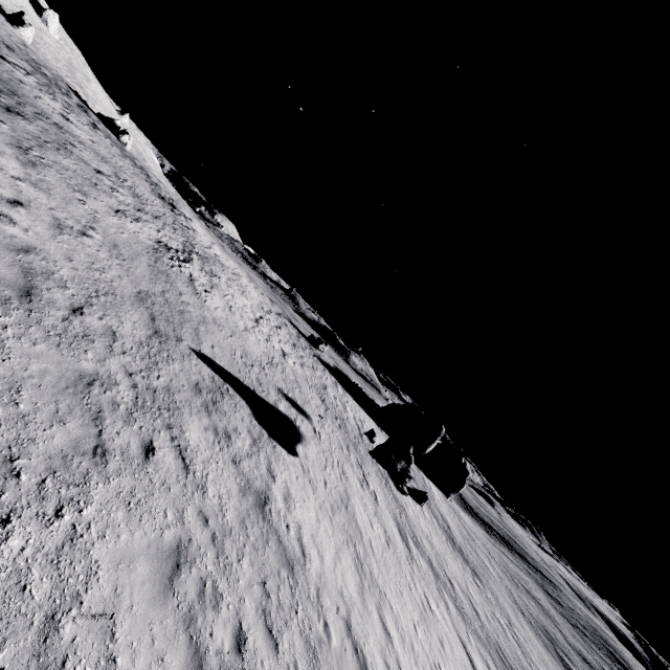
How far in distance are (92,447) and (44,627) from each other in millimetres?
2808

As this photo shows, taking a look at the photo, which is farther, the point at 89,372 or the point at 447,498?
the point at 447,498

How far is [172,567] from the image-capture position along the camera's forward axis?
6.13 m

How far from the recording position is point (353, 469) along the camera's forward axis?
20.9 meters

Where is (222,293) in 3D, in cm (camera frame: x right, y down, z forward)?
(-706, -259, 2102)

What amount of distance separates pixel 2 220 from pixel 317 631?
42.8ft

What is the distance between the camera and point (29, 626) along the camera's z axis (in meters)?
4.05

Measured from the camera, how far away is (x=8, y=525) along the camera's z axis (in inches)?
177

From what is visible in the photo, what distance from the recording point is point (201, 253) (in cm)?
2345

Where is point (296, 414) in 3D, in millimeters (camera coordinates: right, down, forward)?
(-2101, 4346, 18422)

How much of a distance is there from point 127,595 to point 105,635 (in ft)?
1.91

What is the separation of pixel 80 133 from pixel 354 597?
25.4 metres

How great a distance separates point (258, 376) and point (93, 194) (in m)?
10.7

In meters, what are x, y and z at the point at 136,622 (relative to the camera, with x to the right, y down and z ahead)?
(-3.00, 4.35, 5.07)

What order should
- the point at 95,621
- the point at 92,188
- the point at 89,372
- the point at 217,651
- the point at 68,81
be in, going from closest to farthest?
1. the point at 95,621
2. the point at 217,651
3. the point at 89,372
4. the point at 92,188
5. the point at 68,81

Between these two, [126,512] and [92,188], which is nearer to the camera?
[126,512]

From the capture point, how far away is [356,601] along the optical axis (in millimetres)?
11062

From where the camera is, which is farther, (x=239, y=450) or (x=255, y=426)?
(x=255, y=426)

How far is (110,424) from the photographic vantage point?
23.1 feet

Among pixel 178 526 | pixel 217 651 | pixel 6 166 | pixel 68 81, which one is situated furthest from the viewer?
pixel 68 81

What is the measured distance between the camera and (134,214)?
55.1ft

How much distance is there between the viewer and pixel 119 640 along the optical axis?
4.75m

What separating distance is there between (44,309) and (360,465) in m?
20.0
